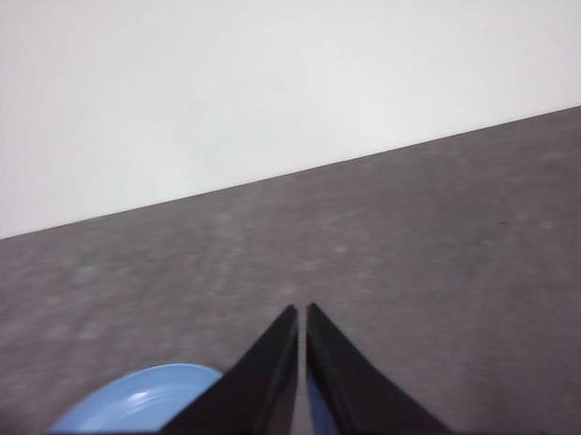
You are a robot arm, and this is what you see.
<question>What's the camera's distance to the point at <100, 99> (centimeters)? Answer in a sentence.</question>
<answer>The distance from the camera to the point at <100, 99> is 71.9 centimetres.</answer>
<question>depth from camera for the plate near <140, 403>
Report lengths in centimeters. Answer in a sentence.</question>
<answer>From where the picture was taken, the plate near <140, 403> is about 38.3 centimetres away.</answer>
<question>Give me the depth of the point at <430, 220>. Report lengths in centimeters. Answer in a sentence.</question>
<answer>The point at <430, 220> sits 51.6 centimetres from the camera.</answer>
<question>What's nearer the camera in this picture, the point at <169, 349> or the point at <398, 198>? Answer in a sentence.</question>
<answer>Comparing the point at <169, 349> with the point at <398, 198>, the nearer to the camera is the point at <169, 349>.</answer>
